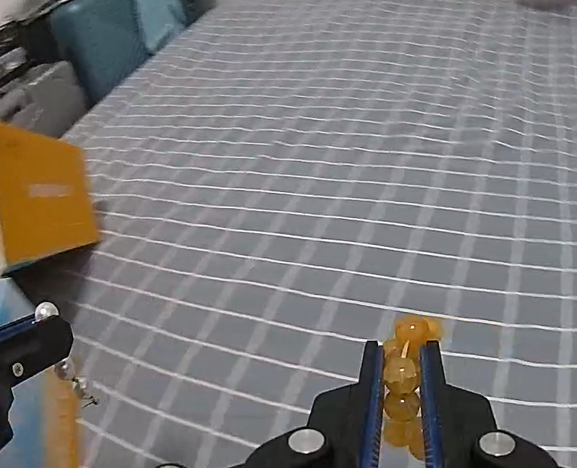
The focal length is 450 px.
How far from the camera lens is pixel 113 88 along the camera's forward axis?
1.007 m

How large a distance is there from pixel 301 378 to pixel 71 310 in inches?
10.97

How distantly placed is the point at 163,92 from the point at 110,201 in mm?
361

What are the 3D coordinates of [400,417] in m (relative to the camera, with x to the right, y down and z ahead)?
(0.028, 0.050, 0.110)

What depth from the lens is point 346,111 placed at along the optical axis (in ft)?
2.209

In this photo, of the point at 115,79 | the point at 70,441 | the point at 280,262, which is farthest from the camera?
the point at 115,79

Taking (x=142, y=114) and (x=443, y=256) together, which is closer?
(x=443, y=256)

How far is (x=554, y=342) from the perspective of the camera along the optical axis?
302mm

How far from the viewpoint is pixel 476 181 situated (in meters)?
0.485

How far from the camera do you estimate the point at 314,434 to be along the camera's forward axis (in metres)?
0.074

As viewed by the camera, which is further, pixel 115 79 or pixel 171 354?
pixel 115 79

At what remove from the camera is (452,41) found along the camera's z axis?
79.5 centimetres

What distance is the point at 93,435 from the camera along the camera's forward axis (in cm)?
32.8

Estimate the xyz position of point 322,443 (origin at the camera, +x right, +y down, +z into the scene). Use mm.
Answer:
(4, 36, 72)

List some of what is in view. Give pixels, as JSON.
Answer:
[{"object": "amber bead bracelet", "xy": [405, 348]}]

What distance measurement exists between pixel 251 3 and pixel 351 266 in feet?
3.243

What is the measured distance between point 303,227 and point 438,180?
17.0 centimetres

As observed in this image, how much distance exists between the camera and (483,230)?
42.1cm
